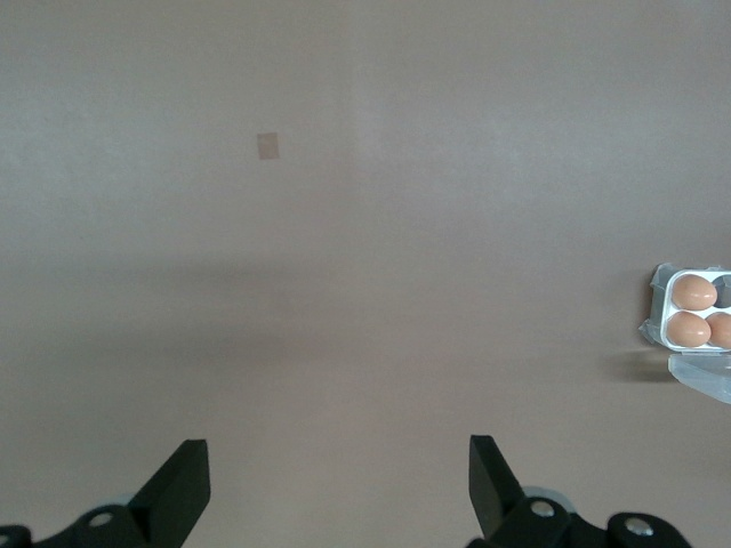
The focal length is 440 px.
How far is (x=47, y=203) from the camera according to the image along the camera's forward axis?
0.519 metres

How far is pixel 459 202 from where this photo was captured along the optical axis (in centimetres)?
52.7

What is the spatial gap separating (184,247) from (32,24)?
0.942 feet

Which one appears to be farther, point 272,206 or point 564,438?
point 564,438

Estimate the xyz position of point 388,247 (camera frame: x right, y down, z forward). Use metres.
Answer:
(0.024, -0.038, 0.535)

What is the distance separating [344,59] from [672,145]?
1.303 feet

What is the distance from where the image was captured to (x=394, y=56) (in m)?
0.497

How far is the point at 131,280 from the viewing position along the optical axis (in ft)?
1.761

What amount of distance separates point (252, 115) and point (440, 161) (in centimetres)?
22.2

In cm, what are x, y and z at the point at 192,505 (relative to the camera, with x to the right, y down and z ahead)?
(-5.5, 7.0, 13.7)

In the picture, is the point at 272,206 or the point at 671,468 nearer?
the point at 272,206

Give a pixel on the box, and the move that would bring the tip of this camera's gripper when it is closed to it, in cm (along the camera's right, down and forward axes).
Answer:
(708,372), offset (39.5, 4.4, 33.3)

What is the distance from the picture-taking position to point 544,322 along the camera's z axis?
0.554 metres

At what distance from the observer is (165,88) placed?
499 mm

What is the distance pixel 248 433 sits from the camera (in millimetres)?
574

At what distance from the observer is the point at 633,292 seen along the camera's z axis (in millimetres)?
549

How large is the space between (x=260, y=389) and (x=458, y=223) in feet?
1.062
